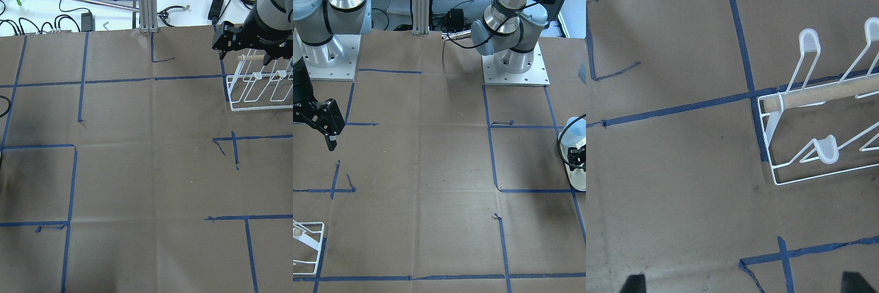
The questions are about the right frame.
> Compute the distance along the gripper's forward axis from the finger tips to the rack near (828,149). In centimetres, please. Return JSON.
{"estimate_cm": 15.0}
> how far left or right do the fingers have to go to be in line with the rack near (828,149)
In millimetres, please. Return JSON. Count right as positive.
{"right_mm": 93}
